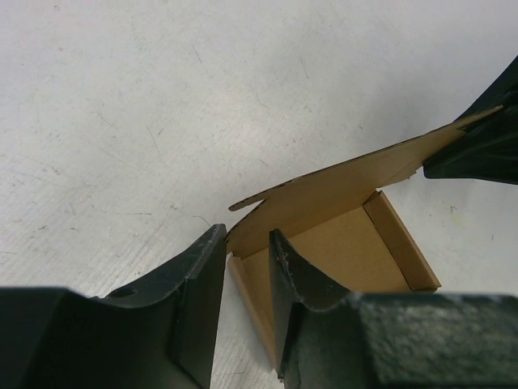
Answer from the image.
[request] Suppose you drive the end effector forward by 40 mm. Would you still come up short of the brown cardboard paper box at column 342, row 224? Return a boolean.
[reply] True
[request] Does reaching the brown cardboard paper box mean moving the hand left or right?
[reply] right
